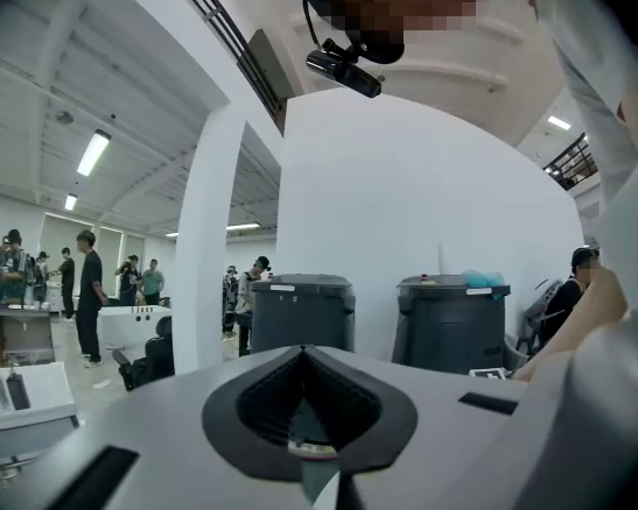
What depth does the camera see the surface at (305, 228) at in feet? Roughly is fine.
About 6 feet.
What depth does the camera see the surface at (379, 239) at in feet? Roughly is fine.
About 5 feet.
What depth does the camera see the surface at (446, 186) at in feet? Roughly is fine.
About 5 feet.
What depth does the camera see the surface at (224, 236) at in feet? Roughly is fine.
About 3 feet.
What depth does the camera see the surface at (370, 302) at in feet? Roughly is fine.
About 5 feet.
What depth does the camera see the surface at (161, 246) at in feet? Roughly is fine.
About 15 feet.
